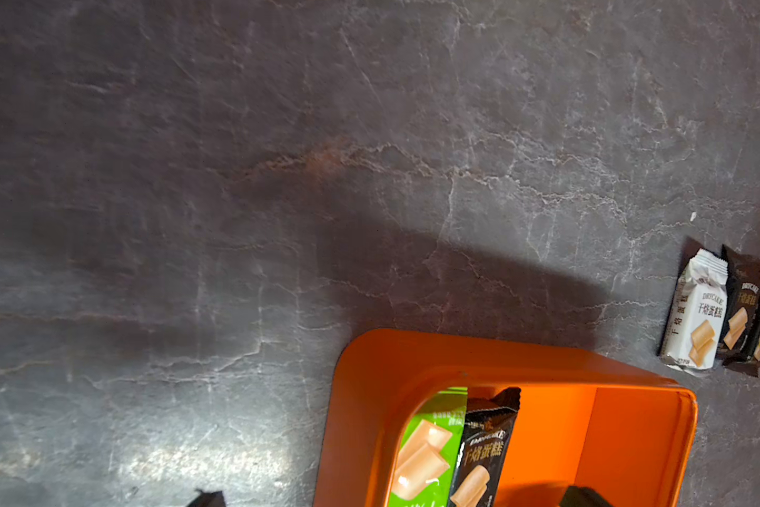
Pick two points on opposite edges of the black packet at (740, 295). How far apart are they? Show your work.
Physical span ≈ 7.8 cm
Edge pixels: (737, 355), (743, 255)
Apparent span = √((743 - 737)² + (355 - 255)²) = 100 px
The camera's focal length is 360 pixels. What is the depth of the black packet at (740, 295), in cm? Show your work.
Distance = focal length × physical span / apparent span = 360 × 7.8 / 100 = 28.1 cm
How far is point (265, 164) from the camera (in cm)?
13.3
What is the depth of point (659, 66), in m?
0.217
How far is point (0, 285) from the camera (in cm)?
10.8
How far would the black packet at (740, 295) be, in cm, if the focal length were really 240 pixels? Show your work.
Distance = focal length × physical span / apparent span = 240 × 7.8 / 100 = 18.7 cm
